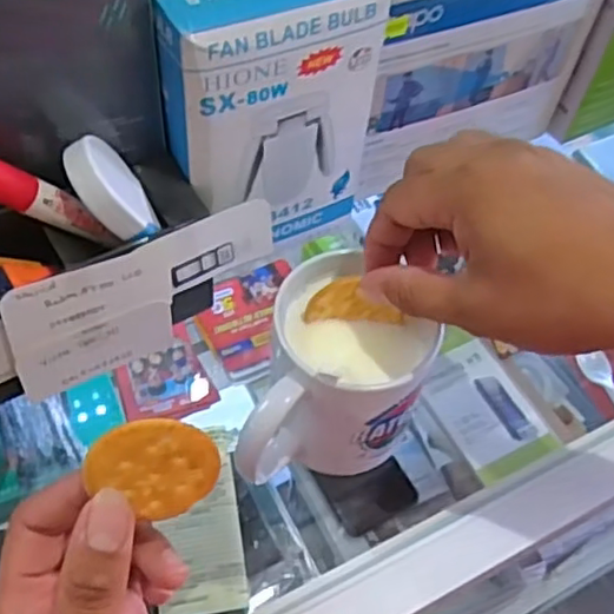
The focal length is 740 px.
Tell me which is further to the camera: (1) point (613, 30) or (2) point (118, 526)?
(1) point (613, 30)

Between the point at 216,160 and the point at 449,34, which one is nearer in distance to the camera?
the point at 216,160

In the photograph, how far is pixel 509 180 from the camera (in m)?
0.28

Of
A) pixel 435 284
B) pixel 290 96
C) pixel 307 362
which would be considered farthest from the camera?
pixel 290 96

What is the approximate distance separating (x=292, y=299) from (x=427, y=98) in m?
0.18

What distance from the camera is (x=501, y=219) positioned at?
0.919 ft

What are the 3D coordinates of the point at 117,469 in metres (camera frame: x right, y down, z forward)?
(-0.070, 0.060, 0.275)

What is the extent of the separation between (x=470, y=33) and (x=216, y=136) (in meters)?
0.17

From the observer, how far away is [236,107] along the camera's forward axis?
0.37 metres

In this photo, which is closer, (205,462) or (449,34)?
(205,462)

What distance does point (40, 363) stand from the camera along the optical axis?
1.299 ft

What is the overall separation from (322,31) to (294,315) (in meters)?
0.14

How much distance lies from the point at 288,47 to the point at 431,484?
63.5 cm

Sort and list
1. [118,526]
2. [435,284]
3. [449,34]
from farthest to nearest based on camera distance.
1. [449,34]
2. [435,284]
3. [118,526]

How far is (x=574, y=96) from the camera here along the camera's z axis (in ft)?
1.76

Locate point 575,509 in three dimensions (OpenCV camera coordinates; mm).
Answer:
(148, 111, 410)

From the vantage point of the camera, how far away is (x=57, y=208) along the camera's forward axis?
1.220ft

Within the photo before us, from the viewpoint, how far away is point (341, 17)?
0.36m

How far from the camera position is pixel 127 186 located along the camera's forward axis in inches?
15.14

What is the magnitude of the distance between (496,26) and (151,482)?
332 mm

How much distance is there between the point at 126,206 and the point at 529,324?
20.2cm

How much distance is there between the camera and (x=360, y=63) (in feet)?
1.27

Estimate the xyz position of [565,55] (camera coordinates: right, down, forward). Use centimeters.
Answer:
(17.4, -17.0, 50.0)
